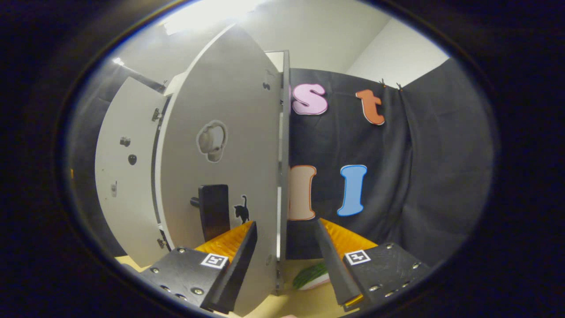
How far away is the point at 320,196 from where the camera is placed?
682 mm

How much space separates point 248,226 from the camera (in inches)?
5.01

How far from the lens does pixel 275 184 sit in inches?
12.02

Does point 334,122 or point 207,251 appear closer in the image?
point 207,251

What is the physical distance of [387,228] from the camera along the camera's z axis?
0.661 meters

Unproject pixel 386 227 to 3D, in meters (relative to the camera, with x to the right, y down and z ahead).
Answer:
(0.689, 0.491, 0.662)

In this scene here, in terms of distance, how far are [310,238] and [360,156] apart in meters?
0.587

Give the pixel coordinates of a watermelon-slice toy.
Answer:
(311, 276)

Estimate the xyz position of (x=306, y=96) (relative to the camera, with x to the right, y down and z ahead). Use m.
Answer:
(0.128, -0.420, 0.704)

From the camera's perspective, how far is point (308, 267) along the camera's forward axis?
0.572 meters

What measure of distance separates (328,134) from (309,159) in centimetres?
18.1

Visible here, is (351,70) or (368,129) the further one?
(351,70)

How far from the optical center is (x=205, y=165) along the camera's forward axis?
0.428ft

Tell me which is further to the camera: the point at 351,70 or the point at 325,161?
the point at 351,70

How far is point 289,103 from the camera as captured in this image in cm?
33.0

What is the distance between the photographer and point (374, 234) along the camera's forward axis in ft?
2.184

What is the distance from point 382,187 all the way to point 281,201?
2.297 ft

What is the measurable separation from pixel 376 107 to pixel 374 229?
88.9cm
